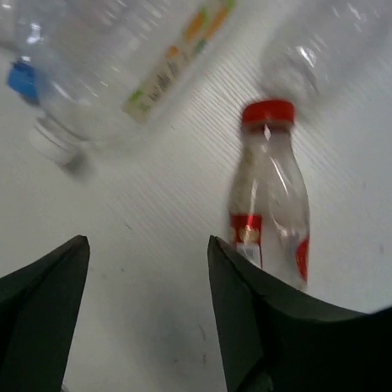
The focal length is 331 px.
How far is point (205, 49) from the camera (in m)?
0.283
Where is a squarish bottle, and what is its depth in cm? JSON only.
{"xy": [136, 77], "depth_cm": 22.8}
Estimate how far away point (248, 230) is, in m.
0.234
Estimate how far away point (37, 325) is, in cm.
9.0
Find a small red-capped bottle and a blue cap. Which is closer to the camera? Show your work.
Small red-capped bottle: at (268, 212), depth ≈ 23.4 cm
Blue cap: at (23, 81), depth ≈ 29.0 cm
Compare the depths: 23.4 < 29.0
Answer: small red-capped bottle
